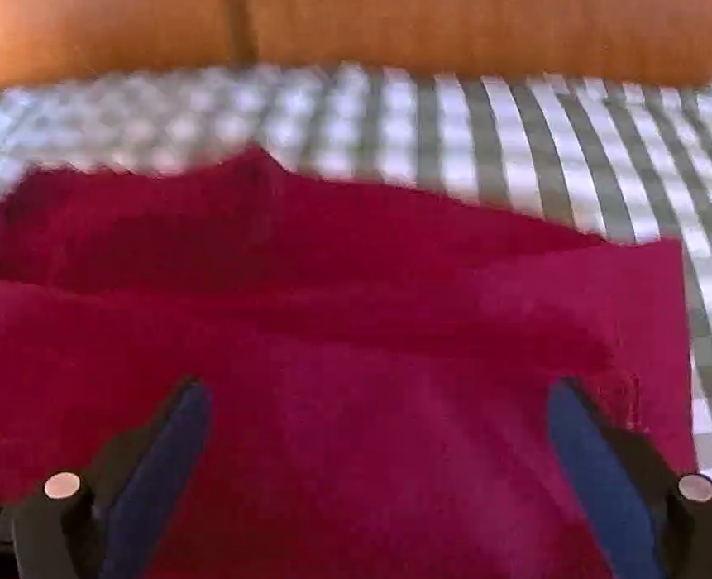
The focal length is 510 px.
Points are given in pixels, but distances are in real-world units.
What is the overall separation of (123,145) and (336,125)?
4.57 inches

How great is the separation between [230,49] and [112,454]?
0.354 m

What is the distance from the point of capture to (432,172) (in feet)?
0.717

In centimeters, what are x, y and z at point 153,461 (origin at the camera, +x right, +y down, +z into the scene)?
(-3.7, 3.1, 8.3)

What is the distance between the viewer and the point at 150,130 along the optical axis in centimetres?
25.3

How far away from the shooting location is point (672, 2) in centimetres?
27.7

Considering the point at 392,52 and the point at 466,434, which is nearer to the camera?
the point at 466,434

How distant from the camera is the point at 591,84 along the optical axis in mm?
275

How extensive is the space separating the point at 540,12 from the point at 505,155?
0.166 m

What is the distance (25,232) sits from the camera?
0.632 ft

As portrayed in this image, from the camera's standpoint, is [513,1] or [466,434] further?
[513,1]

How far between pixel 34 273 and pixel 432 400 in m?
0.165

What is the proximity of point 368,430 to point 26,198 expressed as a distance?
192 millimetres

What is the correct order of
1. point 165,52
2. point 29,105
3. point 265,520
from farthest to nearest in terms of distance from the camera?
point 165,52
point 29,105
point 265,520

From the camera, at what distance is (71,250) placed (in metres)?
0.184

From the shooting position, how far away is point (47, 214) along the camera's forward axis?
0.197m

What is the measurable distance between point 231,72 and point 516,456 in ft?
0.887

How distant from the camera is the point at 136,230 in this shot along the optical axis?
18.9cm

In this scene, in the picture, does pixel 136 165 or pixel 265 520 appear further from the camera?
pixel 136 165

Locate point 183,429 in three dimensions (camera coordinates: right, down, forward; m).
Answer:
(-0.035, 0.029, 0.098)

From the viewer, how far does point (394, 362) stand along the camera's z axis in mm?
142

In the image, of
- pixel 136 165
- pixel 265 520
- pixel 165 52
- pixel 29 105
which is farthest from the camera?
pixel 165 52

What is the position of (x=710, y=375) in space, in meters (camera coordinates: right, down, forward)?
(0.126, 0.033, 0.148)
